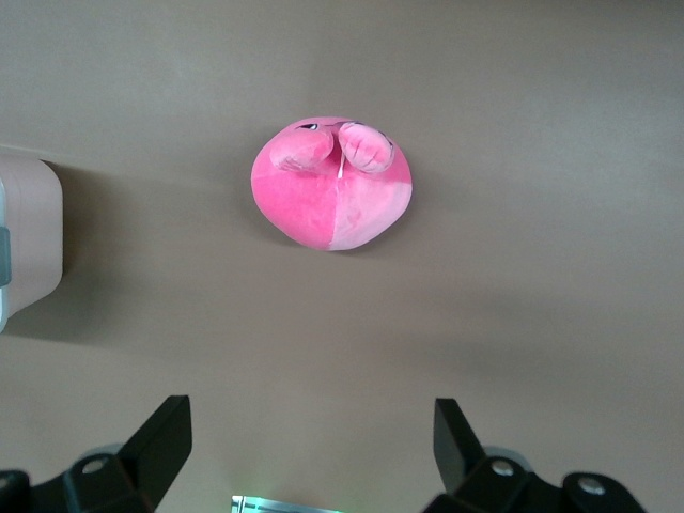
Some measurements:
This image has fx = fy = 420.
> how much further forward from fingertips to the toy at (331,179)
About 0.262 m.
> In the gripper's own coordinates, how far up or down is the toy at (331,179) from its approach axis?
Up 0.109 m.
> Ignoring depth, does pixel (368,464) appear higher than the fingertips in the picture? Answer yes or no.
No.
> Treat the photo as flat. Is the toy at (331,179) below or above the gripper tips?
Above.
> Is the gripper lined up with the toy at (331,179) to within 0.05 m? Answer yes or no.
No.
